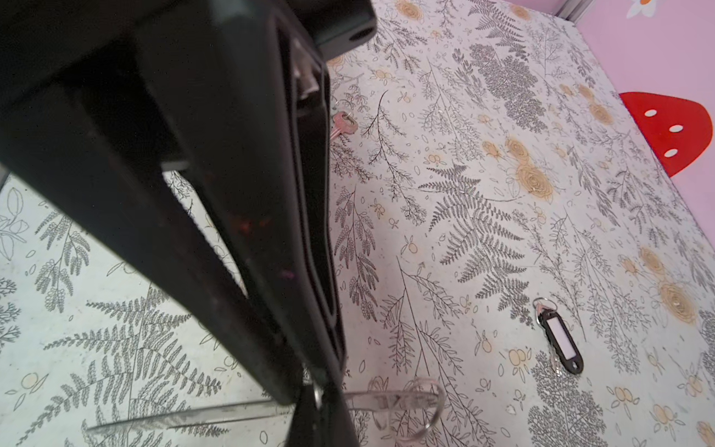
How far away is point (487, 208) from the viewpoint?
14.91 inches

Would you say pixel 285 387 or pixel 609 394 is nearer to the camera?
pixel 285 387

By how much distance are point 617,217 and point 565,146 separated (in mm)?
95

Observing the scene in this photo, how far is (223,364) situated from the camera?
228mm

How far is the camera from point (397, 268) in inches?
12.09

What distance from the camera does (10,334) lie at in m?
0.193

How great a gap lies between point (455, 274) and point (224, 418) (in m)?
0.204

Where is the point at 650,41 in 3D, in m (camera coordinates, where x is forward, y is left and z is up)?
(0.600, -0.449, 0.266)

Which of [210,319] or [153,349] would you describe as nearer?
[210,319]

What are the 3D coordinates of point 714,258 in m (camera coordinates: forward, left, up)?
(0.473, -0.409, -0.035)

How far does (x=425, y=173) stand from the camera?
1.212 feet

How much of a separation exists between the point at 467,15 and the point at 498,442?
0.533 metres

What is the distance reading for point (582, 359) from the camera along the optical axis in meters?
0.328

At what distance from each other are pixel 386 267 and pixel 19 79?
10.58 inches

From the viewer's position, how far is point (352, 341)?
0.265 meters

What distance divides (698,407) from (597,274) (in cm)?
11.8

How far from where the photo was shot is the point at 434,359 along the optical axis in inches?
11.12

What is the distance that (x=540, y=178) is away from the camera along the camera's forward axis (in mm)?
430

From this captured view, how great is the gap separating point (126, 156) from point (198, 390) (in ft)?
0.643

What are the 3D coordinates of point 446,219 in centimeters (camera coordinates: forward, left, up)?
(35.2, -8.0, 0.5)

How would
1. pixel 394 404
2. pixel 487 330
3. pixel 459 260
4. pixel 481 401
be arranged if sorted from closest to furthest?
pixel 394 404 → pixel 481 401 → pixel 487 330 → pixel 459 260

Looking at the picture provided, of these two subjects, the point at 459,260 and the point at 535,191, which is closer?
the point at 459,260

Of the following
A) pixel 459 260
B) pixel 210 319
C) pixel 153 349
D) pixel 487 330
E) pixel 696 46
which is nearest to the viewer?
pixel 210 319
